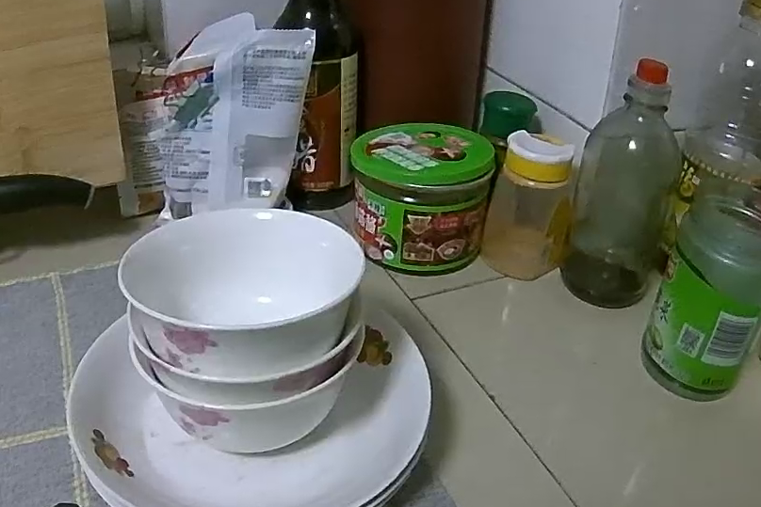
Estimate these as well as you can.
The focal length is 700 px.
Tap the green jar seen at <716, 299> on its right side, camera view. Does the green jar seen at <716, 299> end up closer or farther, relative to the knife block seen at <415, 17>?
Closer
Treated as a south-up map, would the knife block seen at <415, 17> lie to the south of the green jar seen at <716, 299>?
Yes
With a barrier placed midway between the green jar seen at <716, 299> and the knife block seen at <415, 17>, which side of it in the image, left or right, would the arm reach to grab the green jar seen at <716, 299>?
Right
